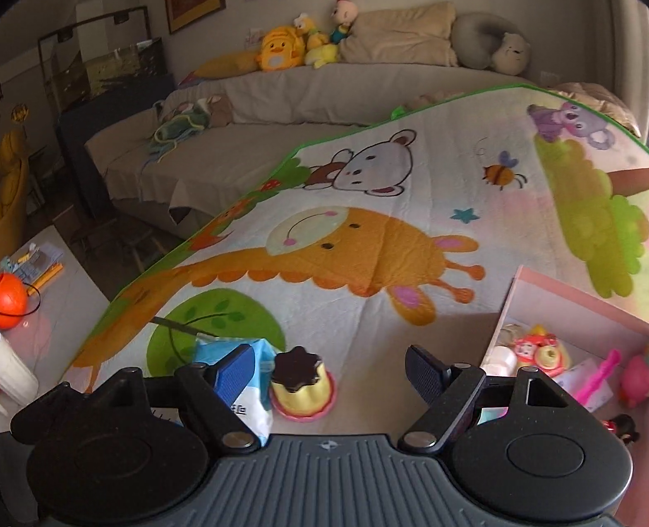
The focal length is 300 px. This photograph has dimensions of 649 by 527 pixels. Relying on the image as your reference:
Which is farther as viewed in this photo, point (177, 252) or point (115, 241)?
point (115, 241)

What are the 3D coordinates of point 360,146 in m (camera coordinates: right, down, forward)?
(0.083, -0.279, 0.694)

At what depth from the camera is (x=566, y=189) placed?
34.4cm

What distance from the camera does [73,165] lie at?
1519 millimetres

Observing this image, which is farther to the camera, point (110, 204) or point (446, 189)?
point (110, 204)

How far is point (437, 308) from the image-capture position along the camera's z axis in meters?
0.302

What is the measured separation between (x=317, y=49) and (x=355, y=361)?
53.68 inches

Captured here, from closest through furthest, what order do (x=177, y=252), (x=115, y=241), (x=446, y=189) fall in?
(x=446, y=189) → (x=177, y=252) → (x=115, y=241)

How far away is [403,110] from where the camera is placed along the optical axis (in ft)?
2.170

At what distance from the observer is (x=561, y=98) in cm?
38.2

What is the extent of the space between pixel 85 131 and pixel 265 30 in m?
1.339

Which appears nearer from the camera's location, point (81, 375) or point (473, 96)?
point (81, 375)

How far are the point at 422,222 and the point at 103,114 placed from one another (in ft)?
7.326

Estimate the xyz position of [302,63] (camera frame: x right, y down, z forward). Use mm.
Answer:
(-111, -973, 1273)

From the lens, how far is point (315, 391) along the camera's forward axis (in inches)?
8.49

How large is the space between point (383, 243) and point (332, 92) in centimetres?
103.7

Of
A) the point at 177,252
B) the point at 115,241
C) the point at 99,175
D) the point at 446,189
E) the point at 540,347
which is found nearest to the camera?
the point at 540,347

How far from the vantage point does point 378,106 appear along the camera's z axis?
3.580ft

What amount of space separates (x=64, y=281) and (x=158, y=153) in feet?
2.878

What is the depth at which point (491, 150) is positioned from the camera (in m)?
0.453

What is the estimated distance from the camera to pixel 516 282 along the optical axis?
231 mm

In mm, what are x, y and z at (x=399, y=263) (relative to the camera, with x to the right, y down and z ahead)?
(90, 0, 364)

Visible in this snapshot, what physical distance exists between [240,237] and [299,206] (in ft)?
0.379
